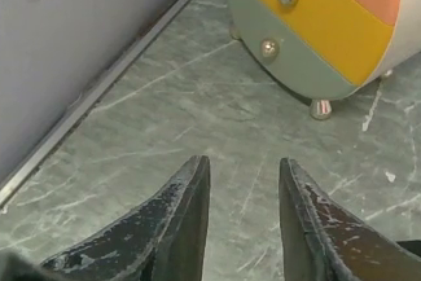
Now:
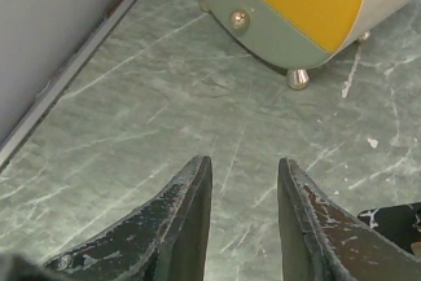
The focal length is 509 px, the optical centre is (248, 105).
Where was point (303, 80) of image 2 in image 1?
[326, 111]
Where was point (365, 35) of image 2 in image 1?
[388, 73]
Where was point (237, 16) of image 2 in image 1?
[267, 44]
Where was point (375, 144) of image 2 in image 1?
[392, 178]
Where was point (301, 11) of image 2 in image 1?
[330, 44]
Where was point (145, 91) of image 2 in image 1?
[173, 110]
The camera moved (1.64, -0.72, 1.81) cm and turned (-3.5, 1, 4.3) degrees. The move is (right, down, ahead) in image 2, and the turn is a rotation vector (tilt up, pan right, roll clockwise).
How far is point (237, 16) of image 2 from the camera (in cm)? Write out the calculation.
In image 1: (267, 44)
Lens distortion: small
Corrected for the turn = (267, 44) rotated by (3.5, -1, -4.3) degrees = (252, 11)
Shift in x = 252 - 237 = 15 px
Pixels from centre = 252 - 248 = 4 px
Depth = (focal length * move right - pixels from centre * move ahead) / shift = (509 * 1.64 - 4 * 1.81) / 15 = (834.76 - 7.24) / 15 = 827.52 / 15 = 55.2 cm
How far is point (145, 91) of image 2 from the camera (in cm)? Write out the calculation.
In image 1: (173, 110)
Lens distortion: small
Corrected for the turn = (173, 110) rotated by (3.5, -1, -4.3) degrees = (163, 85)
Shift in x = 163 - 145 = 18 px
Pixels from centre = 163 - 248 = -85 px
Depth = (focal length * move right - pixels from centre * move ahead) / shift = (509 * 1.64 - (-85) * 1.81) / 18 = (834.76 - (-153.85)) / 18 = 988.61 / 18 = 54.9 cm
